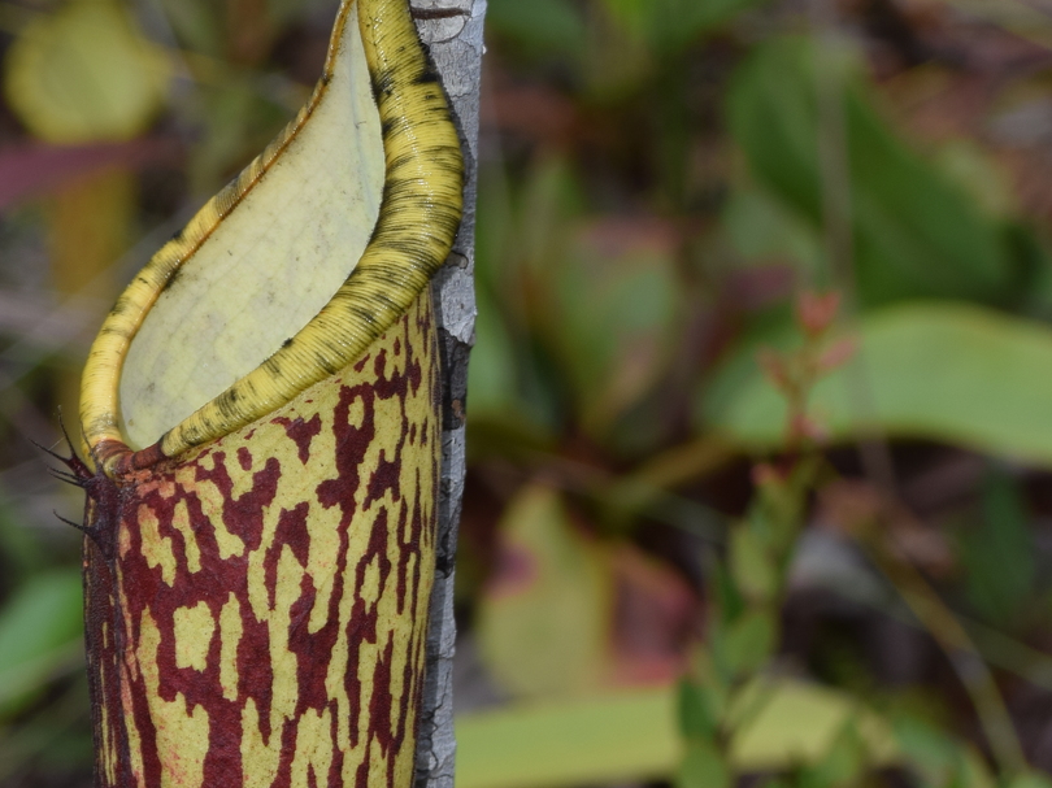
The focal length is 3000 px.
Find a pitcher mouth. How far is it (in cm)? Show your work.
Position in the image: (287, 249)
Opposite edges: (122, 473), (425, 52)
Span in the image = sqrt((425 - 122)**2 + (473 - 52)**2) = 519 px
Real span ~ 4.4 cm
Depth = focal length * real span / span in the image = 3000 * 4.4 / 519 = 25.4 cm
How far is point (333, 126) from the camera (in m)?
0.251
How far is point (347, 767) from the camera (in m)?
0.240
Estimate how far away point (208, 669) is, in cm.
23.8
